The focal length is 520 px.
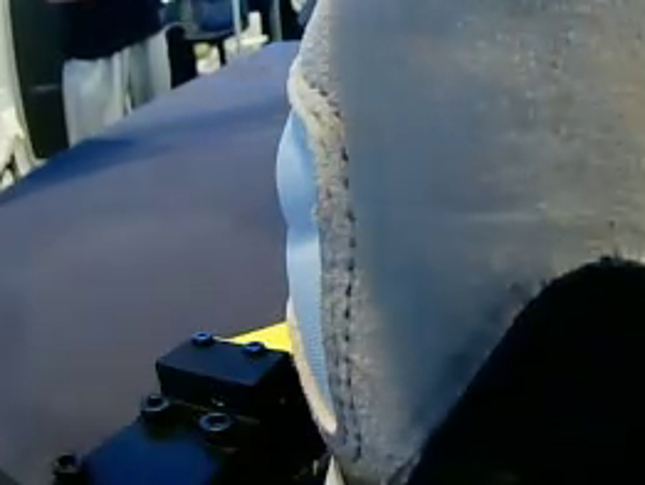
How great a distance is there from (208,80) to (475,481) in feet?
2.145

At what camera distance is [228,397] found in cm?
8.4

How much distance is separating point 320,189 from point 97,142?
17.54 inches

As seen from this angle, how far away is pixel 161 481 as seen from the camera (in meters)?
0.066

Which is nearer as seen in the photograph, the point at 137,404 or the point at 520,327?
the point at 520,327

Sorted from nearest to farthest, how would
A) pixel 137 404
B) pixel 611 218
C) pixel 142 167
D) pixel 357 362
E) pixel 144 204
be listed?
pixel 611 218
pixel 357 362
pixel 137 404
pixel 144 204
pixel 142 167

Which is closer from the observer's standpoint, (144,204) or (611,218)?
(611,218)

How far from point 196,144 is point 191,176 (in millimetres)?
73

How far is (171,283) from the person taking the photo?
215mm

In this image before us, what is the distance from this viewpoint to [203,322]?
0.188 meters

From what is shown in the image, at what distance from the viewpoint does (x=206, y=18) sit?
11.781ft

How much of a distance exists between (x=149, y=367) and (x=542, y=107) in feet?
0.519

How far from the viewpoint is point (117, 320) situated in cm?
19.7

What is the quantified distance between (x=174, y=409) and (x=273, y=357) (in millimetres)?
21

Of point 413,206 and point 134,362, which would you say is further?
point 134,362

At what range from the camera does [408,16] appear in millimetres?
55

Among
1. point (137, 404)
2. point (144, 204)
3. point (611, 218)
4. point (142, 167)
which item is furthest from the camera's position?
point (142, 167)

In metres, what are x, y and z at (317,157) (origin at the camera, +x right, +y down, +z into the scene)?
(-0.001, -0.011, 0.067)

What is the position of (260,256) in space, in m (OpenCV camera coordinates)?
(-0.027, 0.006, 0.224)

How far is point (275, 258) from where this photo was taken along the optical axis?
0.219m

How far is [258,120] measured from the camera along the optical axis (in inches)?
16.77

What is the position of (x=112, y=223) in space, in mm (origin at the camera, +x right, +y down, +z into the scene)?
(-122, -3, 281)

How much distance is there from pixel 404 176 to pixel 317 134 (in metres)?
0.015
